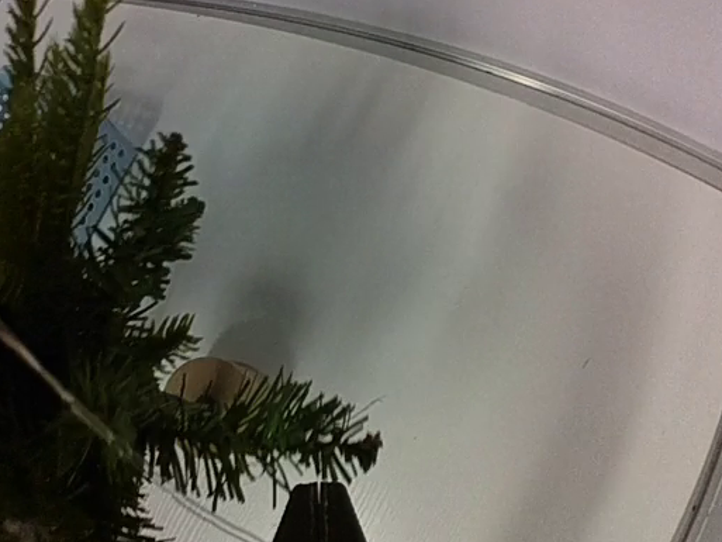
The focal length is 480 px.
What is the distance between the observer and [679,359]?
0.332 metres

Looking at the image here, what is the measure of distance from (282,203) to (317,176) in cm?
3.8

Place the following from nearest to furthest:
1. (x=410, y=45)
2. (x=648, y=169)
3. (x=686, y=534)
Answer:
(x=686, y=534) → (x=648, y=169) → (x=410, y=45)

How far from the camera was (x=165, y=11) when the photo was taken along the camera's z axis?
495 mm

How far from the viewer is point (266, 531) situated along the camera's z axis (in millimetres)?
334

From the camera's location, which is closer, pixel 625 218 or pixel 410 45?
pixel 625 218

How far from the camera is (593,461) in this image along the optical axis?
0.322 m

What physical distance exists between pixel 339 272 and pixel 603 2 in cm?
30.8

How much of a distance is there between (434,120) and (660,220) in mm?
220

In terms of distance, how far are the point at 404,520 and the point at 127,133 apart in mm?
447

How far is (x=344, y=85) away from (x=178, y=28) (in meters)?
0.227

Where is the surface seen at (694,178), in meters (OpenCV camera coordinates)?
(0.310, -0.082, 0.370)

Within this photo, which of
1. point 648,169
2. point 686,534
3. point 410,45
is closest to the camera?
point 686,534

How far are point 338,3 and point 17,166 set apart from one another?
1.415 ft

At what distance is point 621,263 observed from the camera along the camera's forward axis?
1.177 feet

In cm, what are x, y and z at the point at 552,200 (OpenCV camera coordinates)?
(16.0, -5.7, 37.9)

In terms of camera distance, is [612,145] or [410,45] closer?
[612,145]

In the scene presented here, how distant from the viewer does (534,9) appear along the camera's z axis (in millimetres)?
352

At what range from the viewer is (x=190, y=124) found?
440 mm

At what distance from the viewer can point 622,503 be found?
30.9 cm

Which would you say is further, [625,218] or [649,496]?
[625,218]

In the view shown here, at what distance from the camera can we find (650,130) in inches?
15.52

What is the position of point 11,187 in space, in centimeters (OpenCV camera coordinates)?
(-9.2, -2.2, 10.3)
